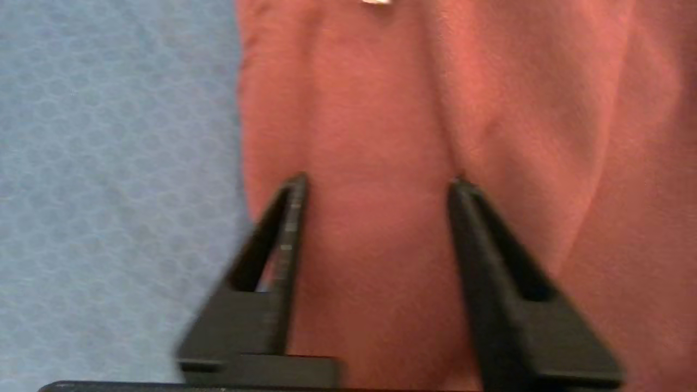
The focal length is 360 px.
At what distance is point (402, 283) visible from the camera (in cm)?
10.7

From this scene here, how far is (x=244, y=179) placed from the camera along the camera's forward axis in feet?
0.403

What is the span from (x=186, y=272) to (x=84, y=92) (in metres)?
0.074

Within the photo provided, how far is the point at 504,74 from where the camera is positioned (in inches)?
4.53

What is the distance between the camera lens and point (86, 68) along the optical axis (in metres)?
0.126

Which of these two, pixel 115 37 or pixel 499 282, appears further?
pixel 115 37

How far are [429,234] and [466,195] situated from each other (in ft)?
0.056

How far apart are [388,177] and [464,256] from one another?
0.033 m

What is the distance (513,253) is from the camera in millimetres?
84

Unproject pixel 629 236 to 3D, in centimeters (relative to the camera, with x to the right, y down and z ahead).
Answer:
(8.8, 1.2, 11.2)

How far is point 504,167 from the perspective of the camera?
0.360 feet

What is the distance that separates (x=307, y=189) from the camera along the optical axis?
0.355 feet

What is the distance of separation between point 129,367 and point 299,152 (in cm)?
9.4

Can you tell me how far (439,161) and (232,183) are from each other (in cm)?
7.1

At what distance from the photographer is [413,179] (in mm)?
111

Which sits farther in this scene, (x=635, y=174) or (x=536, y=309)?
(x=635, y=174)

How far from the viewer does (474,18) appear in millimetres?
114

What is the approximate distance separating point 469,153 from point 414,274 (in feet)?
0.135

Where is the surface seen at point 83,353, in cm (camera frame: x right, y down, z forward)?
(-9.1, 5.2, 11.9)

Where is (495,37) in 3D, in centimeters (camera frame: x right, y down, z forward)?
(4.7, -5.3, 11.5)
